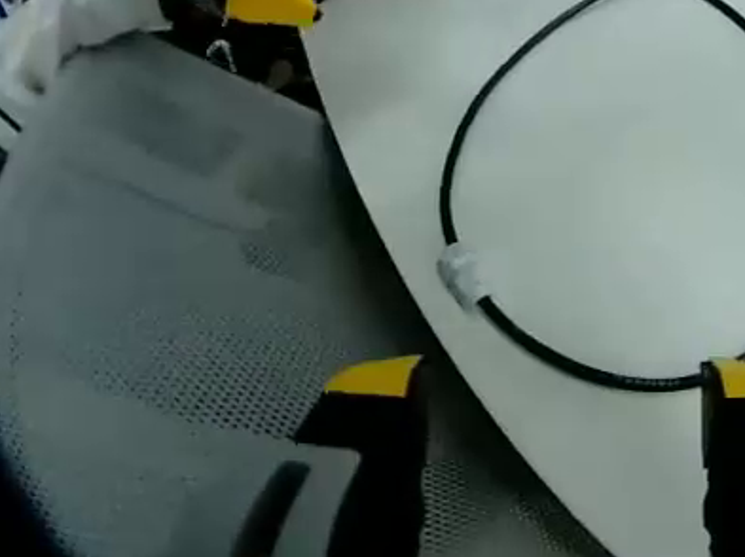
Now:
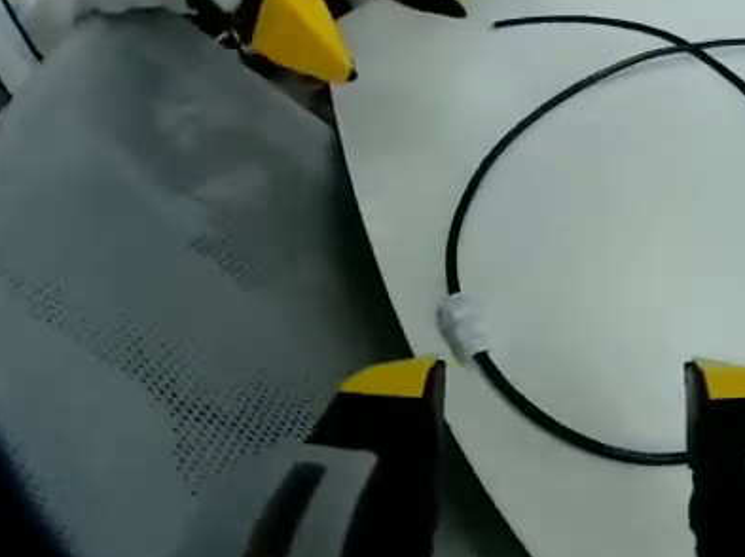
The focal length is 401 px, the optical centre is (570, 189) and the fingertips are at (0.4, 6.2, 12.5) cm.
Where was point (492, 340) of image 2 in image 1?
[493, 285]
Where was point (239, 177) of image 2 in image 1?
[242, 172]
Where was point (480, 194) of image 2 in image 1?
[468, 144]
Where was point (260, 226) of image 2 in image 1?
[265, 217]
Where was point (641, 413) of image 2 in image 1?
[648, 344]
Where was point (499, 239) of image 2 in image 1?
[492, 186]
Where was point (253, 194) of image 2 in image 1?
[256, 187]
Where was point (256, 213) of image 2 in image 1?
[260, 206]
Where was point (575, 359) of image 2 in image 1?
[575, 291]
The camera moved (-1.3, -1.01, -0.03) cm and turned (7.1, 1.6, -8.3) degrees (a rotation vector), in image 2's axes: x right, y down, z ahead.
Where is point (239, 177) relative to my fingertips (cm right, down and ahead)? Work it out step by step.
Same point in image 1: (242, 172)
Lens distortion: too large to triangulate
Estimated depth ≈ 18.8 cm
Right of the camera ≈ -20.7 cm
Down from the camera ≈ -0.7 cm
From the fingertips = (right, down, depth) - fingertips = (-20.7, -0.7, 18.8) - (0.4, 6.2, 12.5) = (-21.1, -6.9, 6.3) cm
Between the fingers? no
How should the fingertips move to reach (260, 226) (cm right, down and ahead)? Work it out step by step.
Same point in image 1: (265, 217)
Lens distortion: too large to triangulate
Estimated depth ≈ 18.8 cm
Right of the camera ≈ -18.7 cm
Down from the camera ≈ 2.3 cm
From the fingertips = (right, down, depth) - fingertips = (-18.7, 2.3, 18.8) - (0.4, 6.2, 12.5) = (-19.1, -3.9, 6.3) cm
Between the fingers? no
